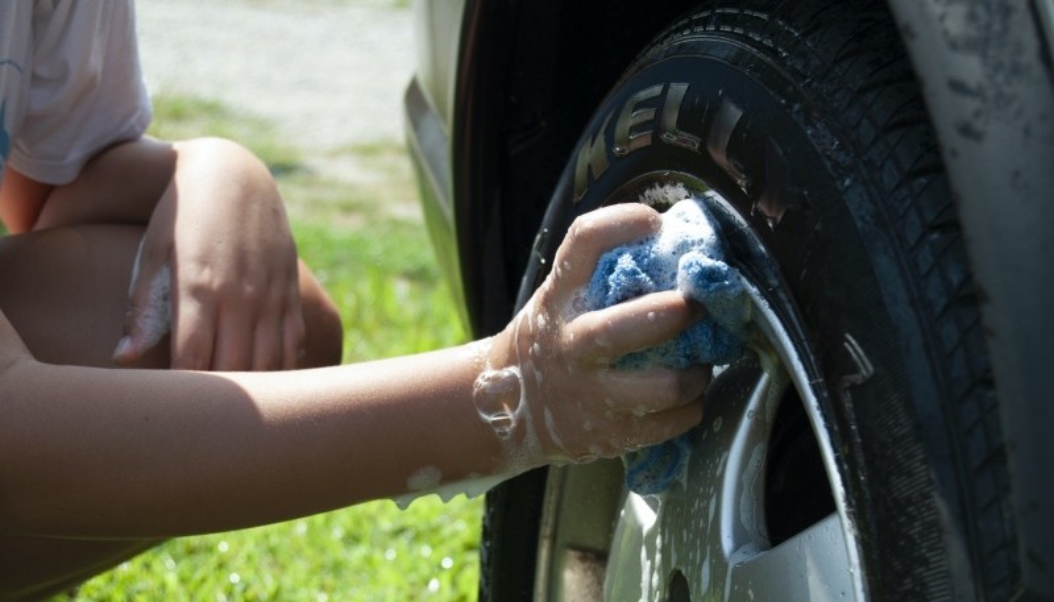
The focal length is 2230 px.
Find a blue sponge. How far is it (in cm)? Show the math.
Location: (698, 343)
Opposite edges: (662, 490), (683, 200)
Size in the image = sqrt((683 - 662)**2 + (490 - 200)**2) = 291 px
Physical size ~ 16.0 cm
Depth = focal length * physical size / size in the image = 2230 * 16.0 / 291 = 122.6 cm
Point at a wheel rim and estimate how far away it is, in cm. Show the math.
Location: (713, 494)
Opposite edges: (535, 597), (820, 407)
Size in the image = sqrt((820 - 535)**2 + (597 - 407)**2) = 343 px
Physical size ~ 19.4 cm
Depth = focal length * physical size / size in the image = 2230 * 19.4 / 343 = 126.1 cm
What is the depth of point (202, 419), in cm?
126.8
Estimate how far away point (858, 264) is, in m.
1.086
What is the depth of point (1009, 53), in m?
1.018
